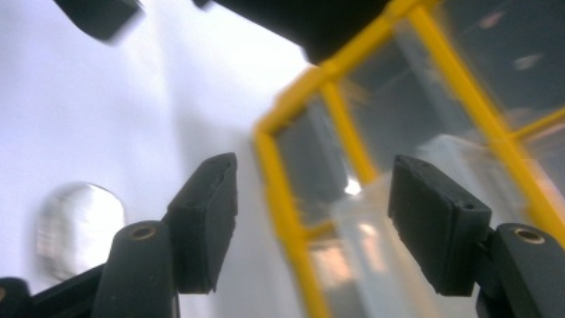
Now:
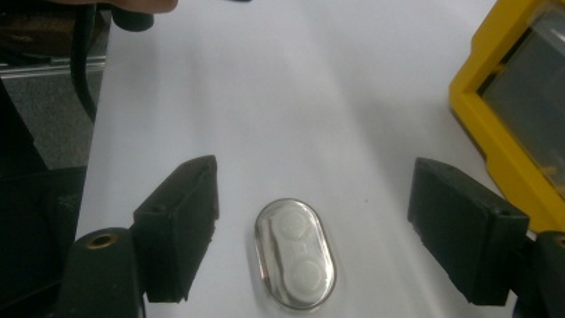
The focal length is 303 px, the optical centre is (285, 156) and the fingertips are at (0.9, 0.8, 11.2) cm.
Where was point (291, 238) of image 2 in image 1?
[85, 220]
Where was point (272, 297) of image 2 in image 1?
[46, 272]
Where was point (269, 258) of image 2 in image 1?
[55, 237]
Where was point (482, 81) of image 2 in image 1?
[277, 127]
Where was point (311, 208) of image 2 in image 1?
[115, 197]
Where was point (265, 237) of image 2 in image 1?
[57, 218]
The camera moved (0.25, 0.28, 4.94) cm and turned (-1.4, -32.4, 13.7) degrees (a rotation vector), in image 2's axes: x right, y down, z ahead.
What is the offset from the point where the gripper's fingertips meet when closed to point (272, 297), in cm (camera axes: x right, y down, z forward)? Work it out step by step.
Match in image 1: (46, 272)
Lens distortion: small
With the camera's turn undone = (46, 272) rotated by (1.4, 32.4, -13.7) degrees = (278, 266)
Disparity in y = 266 − 297 = -31 px
Pixels from centre = 266 − 156 = 110 px
Depth = (focal length × move down − pixels from centre × move ahead) / disparity = (303 × 0.28 − 110 × 4.94) / (-31) = (84.84 − 543.4) / (-31) = -458.56 / (-31) = 14.8 cm
Right of the camera = (x − centre x) × depth / focal length = (272 − 285) × 14.8 / 303 = -0.6 cm
Down from the camera = (y − centre y) × depth / focal length = (297 − 156) × 14.8 / 303 = 6.9 cm
Offset = (right, down, depth) − fingertips = (-0.6, 6.9, 14.8) − (0.9, 0.8, 11.2) = (-1.5, 6.1, 3.6) cm
Between the fingers? no
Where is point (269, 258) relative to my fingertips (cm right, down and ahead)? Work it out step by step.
Match in image 1: (55, 237)
Lens distortion: small
With the camera's turn undone = (55, 237) rotated by (1.4, 32.4, -13.7) degrees = (277, 238)
Disparity in y = 238 − 258 = -20 px
Pixels from centre = 238 − 156 = 82 px
Depth = (focal length × move down − pixels from centre × move ahead) / disparity = (303 × 0.28 − 82 × 4.94) / (-20) = (84.84 − 405.08) / (-20) = -320.24 / (-20) = 16.0 cm
Right of the camera = (x − centre x) × depth / focal length = (269 − 285) × 16.0 / 303 = -0.8 cm
Down from the camera = (y − centre y) × depth / focal length = (258 − 156) × 16.0 / 303 = 5.4 cm
Offset = (right, down, depth) − fingertips = (-0.8, 5.4, 16.0) − (0.9, 0.8, 11.2) = (-1.7, 4.6, 4.8) cm
Between the fingers? no
